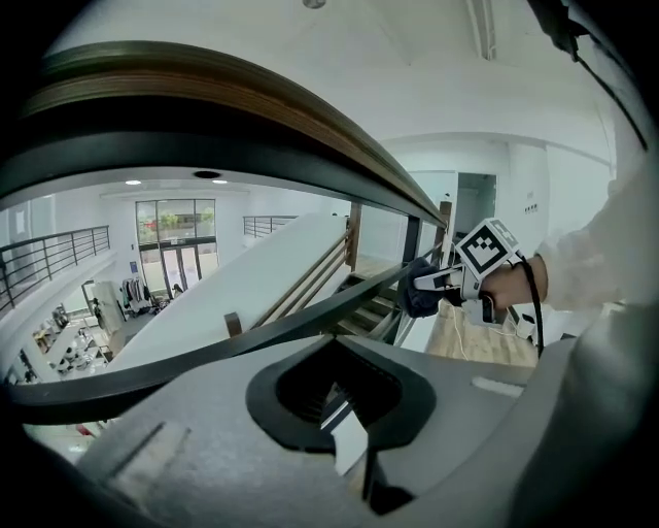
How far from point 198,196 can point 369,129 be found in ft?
22.82

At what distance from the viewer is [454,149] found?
2492 millimetres

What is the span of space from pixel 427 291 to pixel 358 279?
2.26m

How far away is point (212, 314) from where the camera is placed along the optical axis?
4.250 ft

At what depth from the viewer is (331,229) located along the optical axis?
2277 millimetres

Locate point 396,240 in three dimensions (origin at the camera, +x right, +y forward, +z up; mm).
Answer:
(1689, 3952, 490)

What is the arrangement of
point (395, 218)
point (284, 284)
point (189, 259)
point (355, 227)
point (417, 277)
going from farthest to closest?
point (189, 259)
point (395, 218)
point (355, 227)
point (284, 284)
point (417, 277)

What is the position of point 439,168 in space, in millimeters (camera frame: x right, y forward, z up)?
(2430, 2874, 2082)

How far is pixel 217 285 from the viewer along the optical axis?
1308 millimetres

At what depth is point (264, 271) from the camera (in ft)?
5.42

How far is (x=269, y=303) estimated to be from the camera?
1.76 m

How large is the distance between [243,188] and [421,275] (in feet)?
25.33

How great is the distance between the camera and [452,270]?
23.5 cm

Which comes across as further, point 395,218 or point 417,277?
point 395,218

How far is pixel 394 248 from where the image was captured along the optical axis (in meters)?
4.02

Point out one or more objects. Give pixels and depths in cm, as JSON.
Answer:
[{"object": "cloth", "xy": [420, 289], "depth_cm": 30.0}]

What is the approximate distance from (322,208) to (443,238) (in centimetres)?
249.2

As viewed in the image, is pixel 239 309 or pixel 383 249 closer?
pixel 239 309
